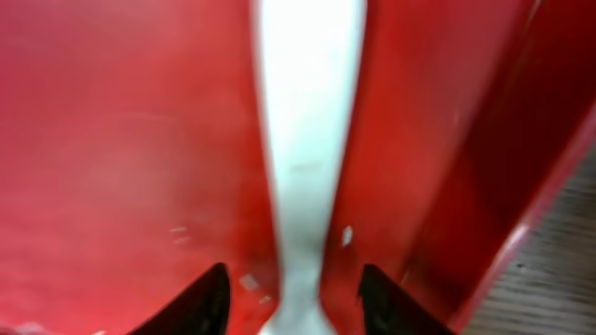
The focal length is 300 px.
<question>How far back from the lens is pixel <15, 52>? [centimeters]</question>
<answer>7.9</answer>
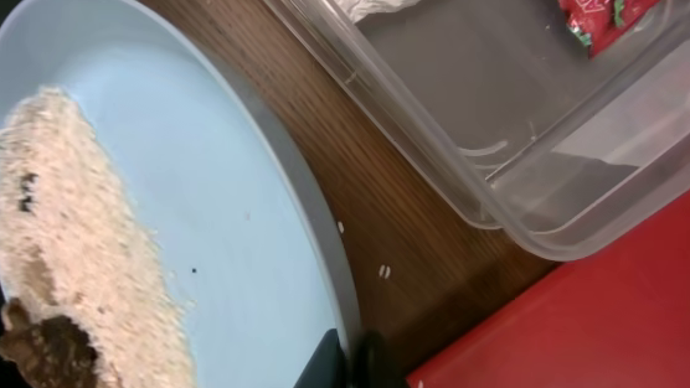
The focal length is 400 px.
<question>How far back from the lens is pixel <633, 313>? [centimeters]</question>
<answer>24.7</answer>
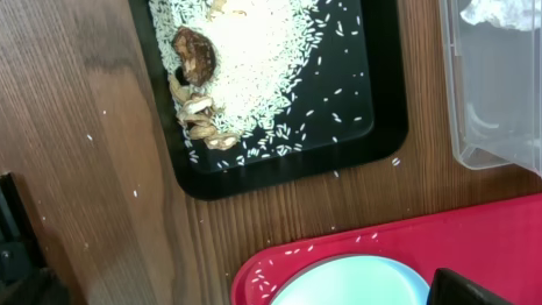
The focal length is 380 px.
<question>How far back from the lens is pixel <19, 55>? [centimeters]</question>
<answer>28.7</answer>
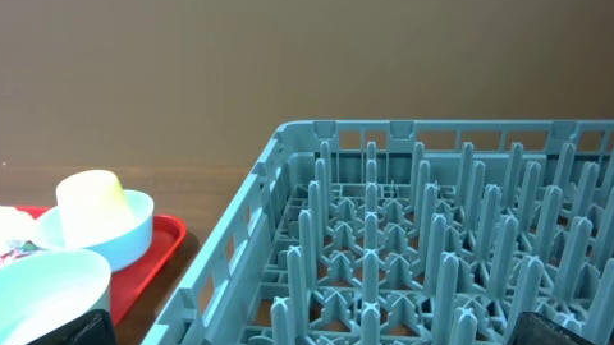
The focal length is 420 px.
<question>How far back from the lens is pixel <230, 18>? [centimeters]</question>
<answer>55.3</answer>
